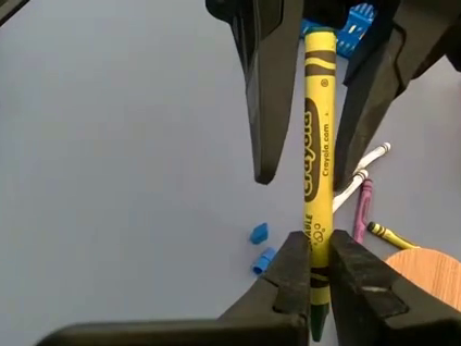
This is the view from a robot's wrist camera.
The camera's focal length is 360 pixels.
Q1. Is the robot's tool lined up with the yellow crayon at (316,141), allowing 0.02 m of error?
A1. no

